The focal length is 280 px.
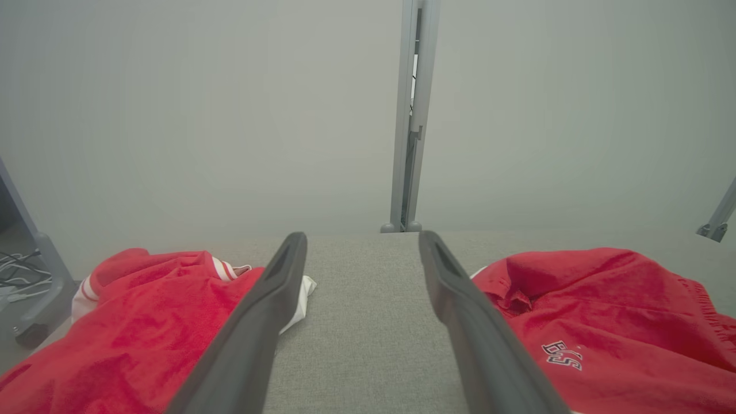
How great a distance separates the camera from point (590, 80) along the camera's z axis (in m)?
0.654

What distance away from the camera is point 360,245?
453mm

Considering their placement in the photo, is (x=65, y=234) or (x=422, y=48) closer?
(x=422, y=48)

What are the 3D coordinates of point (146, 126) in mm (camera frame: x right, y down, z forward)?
(-516, -214, 628)

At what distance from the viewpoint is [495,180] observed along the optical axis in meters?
0.763

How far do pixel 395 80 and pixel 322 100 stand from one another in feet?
0.562

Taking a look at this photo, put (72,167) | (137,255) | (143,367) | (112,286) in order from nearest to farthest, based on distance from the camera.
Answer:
(143,367) < (112,286) < (137,255) < (72,167)

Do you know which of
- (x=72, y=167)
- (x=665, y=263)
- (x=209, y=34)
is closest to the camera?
(x=665, y=263)

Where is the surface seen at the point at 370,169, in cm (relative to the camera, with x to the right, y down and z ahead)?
(0.2, -12.6, 71.5)

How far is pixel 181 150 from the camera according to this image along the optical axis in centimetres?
65.9

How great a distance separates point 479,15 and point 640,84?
45.5 centimetres

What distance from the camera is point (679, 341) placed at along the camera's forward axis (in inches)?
9.04

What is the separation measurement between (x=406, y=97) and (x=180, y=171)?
1.897 feet

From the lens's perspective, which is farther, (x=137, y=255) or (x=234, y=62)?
(x=234, y=62)

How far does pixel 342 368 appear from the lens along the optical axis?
251 mm

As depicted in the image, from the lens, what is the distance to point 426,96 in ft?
2.157

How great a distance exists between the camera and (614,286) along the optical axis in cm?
27.6

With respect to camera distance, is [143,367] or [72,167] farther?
[72,167]

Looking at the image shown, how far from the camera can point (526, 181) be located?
2.514 ft

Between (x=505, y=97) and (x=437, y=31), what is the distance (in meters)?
0.223

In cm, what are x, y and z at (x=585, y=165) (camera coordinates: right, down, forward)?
(58.7, -14.6, 75.2)

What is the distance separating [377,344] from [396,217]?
53.7cm

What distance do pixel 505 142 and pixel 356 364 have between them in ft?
2.199
